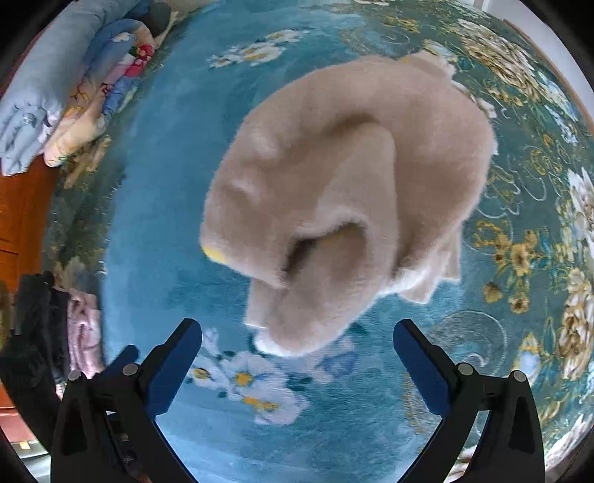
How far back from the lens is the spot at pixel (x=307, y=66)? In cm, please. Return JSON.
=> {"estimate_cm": 29}
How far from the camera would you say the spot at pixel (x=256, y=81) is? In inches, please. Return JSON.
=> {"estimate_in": 12}
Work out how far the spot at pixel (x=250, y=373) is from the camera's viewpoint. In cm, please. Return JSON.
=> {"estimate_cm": 23}
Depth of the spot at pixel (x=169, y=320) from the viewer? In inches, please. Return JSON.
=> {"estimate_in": 10}
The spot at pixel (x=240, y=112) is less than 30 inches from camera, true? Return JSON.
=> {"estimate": true}
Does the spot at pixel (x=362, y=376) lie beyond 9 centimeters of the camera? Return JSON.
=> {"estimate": true}
